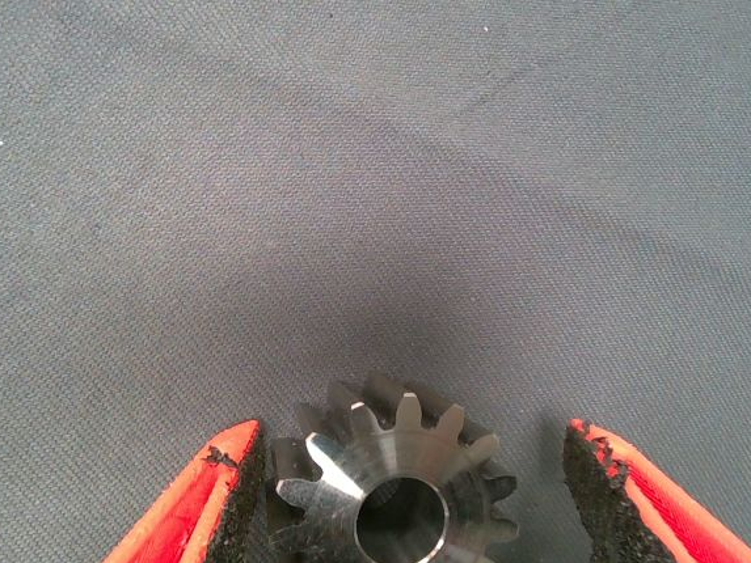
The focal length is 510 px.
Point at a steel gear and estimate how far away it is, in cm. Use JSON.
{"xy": [385, 517], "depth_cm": 8.7}
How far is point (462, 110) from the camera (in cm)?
10.9
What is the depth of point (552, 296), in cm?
11.5
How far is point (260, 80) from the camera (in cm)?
10.0
